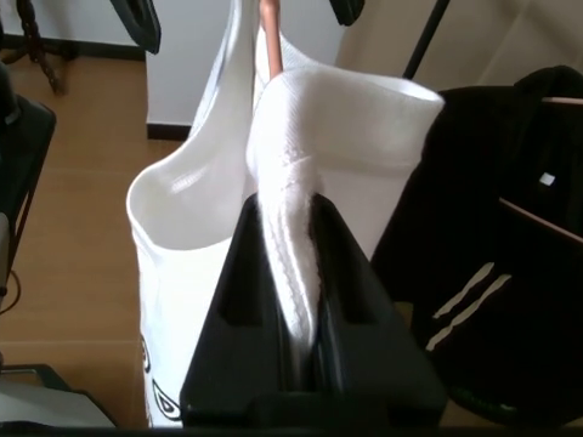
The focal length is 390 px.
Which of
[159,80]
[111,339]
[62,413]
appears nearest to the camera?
[62,413]

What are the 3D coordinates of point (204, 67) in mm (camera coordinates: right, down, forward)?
(-350, -609, 1547)

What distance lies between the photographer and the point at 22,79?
1.82 m

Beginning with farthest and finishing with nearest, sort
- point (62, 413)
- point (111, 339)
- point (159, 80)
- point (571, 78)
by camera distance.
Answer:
1. point (159, 80)
2. point (111, 339)
3. point (62, 413)
4. point (571, 78)

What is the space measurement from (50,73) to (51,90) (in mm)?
82

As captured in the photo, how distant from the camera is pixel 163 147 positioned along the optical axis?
173.2 cm

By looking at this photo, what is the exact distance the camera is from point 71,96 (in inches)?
71.53

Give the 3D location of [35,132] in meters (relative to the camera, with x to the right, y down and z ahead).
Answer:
(-0.329, -0.111, 0.475)

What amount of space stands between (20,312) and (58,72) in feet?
4.51

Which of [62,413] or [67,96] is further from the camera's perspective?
[67,96]

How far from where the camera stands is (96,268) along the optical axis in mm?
1270

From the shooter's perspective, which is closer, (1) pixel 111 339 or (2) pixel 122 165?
(1) pixel 111 339

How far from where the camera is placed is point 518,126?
412 millimetres

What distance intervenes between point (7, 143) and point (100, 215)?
1039 millimetres

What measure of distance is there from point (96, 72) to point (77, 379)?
1.62 metres

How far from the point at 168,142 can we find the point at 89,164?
0.36 m

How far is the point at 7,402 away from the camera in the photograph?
77.1 centimetres

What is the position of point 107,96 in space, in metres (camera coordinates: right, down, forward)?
(-0.918, -0.610, 1.874)

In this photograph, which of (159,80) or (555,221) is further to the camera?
(159,80)

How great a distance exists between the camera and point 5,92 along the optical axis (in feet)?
1.42

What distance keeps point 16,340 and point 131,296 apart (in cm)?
34.2

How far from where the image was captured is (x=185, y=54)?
1.51 m

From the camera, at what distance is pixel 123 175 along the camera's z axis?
1.57 metres
